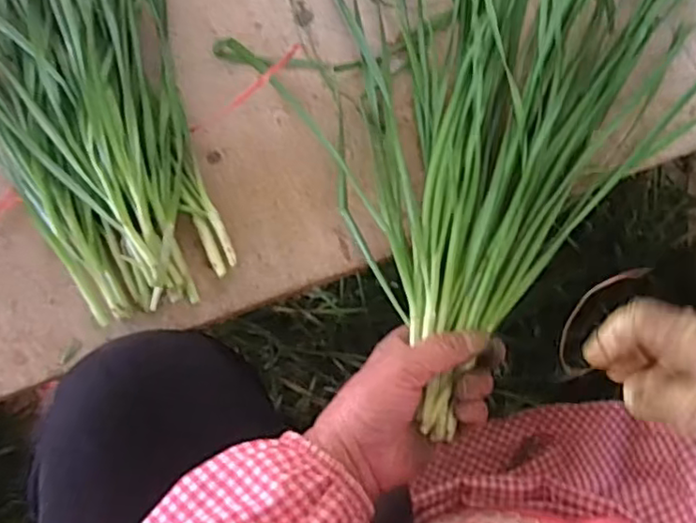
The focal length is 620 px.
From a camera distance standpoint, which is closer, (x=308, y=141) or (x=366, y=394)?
(x=366, y=394)

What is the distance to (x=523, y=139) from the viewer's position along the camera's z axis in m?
0.419

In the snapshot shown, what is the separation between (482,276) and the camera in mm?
390

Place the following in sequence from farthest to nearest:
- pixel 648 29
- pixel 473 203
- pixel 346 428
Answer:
pixel 648 29, pixel 473 203, pixel 346 428

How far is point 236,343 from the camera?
2.633ft

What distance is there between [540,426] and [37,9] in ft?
1.724

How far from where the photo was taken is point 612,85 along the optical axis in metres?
0.446

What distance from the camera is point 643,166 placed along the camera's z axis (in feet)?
1.436

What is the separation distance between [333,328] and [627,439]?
1.192 ft

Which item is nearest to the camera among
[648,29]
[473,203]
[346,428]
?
[346,428]

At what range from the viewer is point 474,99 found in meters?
0.435

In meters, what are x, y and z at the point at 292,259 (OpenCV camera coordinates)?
(-0.038, -0.003, 0.446)

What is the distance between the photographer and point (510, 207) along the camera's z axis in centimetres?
40.0

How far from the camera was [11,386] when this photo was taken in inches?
17.51

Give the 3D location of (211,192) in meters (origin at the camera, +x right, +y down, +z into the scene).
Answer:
(-0.099, -0.052, 0.463)

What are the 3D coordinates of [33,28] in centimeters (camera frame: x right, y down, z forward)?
(-25.0, -18.7, 49.7)

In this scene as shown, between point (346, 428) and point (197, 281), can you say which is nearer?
point (346, 428)

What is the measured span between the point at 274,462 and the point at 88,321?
18.6 cm

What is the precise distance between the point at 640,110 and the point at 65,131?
0.430 metres

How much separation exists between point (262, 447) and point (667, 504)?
253 millimetres

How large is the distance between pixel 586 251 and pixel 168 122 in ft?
1.493

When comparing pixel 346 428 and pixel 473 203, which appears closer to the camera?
pixel 346 428

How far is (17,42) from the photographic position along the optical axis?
1.634 feet
